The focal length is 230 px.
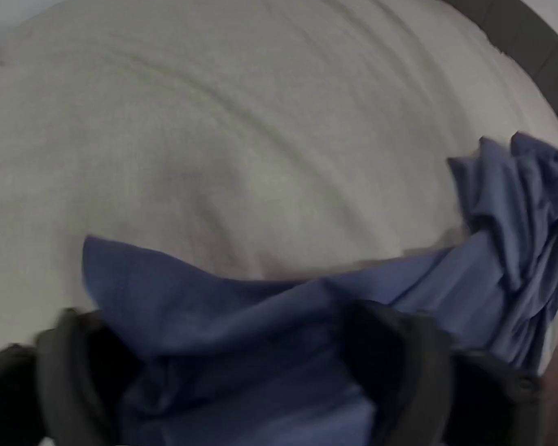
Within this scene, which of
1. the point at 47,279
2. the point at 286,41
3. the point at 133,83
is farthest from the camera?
the point at 286,41

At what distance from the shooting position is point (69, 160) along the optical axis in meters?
0.10

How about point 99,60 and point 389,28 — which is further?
point 389,28

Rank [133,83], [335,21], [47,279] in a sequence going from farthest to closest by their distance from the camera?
[335,21] > [133,83] > [47,279]

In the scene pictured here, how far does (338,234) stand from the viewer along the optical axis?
0.396ft

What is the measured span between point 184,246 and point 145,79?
0.14 m

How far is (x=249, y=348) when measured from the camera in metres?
0.10

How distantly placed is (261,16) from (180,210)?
243mm

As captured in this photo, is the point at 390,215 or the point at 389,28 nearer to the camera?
the point at 390,215

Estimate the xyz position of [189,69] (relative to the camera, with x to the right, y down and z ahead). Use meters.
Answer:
(-0.066, -0.118, 0.142)

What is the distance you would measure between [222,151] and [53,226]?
0.373 ft

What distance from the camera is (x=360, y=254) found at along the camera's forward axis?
120 mm

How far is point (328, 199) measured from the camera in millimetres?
126

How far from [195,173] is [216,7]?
25.0 cm

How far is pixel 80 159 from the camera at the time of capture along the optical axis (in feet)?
0.35

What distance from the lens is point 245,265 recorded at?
0.355ft

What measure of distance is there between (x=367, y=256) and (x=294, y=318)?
0.05 metres

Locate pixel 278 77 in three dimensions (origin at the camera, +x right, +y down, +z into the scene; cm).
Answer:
(0.3, -11.0, 15.2)

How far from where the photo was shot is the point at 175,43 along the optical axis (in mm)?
153

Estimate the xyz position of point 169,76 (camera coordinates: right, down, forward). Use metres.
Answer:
(-0.080, -0.110, 0.137)

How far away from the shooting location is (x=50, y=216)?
93mm

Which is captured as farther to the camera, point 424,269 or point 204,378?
point 424,269

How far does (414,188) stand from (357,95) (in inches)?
3.36
